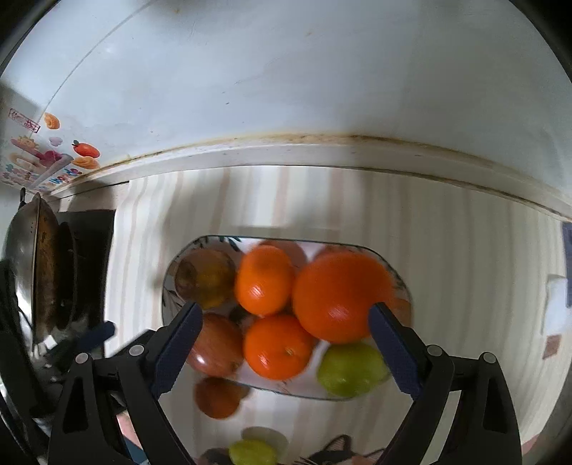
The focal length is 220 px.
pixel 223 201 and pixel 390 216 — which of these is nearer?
pixel 390 216

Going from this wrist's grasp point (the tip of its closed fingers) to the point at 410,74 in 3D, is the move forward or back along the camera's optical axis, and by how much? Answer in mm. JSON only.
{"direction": "back", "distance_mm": 22}

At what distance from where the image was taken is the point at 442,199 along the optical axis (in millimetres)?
212

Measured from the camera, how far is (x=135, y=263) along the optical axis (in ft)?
0.957

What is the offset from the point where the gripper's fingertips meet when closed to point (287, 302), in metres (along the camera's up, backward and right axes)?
(-0.014, -0.057, 0.002)

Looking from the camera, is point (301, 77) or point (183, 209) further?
point (183, 209)

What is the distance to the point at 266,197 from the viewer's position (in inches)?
10.23

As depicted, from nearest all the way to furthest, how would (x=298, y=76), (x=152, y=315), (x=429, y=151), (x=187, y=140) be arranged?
1. (x=298, y=76)
2. (x=429, y=151)
3. (x=187, y=140)
4. (x=152, y=315)

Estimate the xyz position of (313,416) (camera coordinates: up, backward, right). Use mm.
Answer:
(-203, -199, 35)

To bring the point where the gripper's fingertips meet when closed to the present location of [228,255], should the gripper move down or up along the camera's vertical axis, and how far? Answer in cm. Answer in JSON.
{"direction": "up", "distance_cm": 2.3}

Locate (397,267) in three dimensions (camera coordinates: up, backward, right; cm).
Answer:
(-2.6, -21.3, 12.2)

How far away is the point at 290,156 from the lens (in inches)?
9.58

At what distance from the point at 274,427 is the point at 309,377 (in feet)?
0.323

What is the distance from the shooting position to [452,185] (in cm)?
21.0

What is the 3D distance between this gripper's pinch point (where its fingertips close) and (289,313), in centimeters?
6.6

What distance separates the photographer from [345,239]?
0.232 m

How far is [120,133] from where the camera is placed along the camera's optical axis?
0.210m

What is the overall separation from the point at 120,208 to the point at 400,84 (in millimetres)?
442

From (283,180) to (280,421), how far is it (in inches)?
11.75

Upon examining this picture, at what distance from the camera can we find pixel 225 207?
27.0 cm

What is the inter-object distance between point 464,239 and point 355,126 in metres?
0.183

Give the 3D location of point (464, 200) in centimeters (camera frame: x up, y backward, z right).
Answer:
(5.4, -20.4, 22.7)

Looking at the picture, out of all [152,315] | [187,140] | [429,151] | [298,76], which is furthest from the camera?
[152,315]

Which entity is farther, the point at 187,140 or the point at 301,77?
the point at 187,140

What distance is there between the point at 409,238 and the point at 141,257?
367mm

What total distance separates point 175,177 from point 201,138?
0.307ft

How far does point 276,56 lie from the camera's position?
11.8 cm
